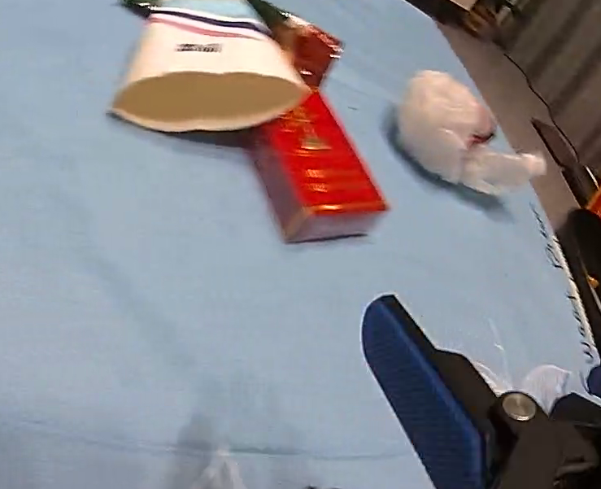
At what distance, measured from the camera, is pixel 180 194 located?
0.723ft

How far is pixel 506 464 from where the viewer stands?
0.069 m

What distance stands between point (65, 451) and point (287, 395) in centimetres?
8.8

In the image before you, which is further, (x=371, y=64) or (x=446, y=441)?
(x=371, y=64)

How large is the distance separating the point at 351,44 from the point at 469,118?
0.148 m

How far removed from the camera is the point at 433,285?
283 millimetres

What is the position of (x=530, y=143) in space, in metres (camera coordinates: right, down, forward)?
(0.973, -0.359, 1.886)

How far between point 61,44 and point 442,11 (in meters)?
2.363

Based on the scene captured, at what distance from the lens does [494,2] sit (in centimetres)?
232.1

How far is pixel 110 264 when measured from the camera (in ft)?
0.597

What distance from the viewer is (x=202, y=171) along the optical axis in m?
0.236

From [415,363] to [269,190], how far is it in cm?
16.3

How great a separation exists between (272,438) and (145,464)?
0.163 ft

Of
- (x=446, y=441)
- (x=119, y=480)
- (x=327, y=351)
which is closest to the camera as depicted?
(x=446, y=441)

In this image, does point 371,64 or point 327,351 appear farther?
point 371,64

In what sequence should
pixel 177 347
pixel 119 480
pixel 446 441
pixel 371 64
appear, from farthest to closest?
pixel 371 64 → pixel 177 347 → pixel 119 480 → pixel 446 441

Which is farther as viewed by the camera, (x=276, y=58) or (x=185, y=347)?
(x=276, y=58)

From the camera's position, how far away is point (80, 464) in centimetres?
13.8

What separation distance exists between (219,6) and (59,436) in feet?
0.716

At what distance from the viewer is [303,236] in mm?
240

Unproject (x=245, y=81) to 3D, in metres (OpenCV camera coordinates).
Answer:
(-0.024, -0.075, 0.223)

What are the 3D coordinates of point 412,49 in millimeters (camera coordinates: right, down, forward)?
(125, -193, 485)

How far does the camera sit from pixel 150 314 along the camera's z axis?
7.11 inches
